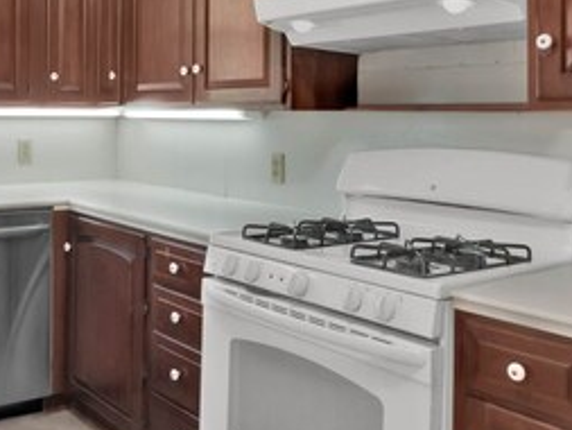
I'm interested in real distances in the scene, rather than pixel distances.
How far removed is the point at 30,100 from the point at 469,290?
233 cm

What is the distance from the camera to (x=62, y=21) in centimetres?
347

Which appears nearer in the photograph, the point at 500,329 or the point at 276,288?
the point at 500,329

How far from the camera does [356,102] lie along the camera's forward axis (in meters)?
2.88

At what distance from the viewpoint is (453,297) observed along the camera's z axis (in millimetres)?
1840

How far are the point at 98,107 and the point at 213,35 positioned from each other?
3.16 feet

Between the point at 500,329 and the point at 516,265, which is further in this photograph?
the point at 516,265

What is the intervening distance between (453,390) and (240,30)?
1491 mm

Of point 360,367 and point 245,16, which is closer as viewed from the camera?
point 360,367

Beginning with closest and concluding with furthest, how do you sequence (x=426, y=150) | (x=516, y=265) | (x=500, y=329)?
(x=500, y=329) → (x=516, y=265) → (x=426, y=150)

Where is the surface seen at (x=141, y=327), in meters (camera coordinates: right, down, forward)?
(-0.54, 0.41, 2.85)

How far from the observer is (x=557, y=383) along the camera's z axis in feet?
5.57

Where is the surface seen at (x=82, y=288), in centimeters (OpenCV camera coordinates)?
(-85, 31, 317)

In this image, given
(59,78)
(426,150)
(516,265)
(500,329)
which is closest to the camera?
(500,329)

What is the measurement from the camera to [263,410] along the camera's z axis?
2.25 meters

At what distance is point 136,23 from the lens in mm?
3352

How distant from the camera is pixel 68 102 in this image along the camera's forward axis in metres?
3.55

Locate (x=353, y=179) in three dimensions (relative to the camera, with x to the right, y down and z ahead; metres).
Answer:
(0.21, -0.12, 2.68)

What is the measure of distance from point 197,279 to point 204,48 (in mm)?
954

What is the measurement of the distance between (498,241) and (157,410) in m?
1.30

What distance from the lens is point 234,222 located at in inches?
108

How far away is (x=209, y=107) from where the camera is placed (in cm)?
302

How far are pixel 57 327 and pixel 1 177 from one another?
2.75ft
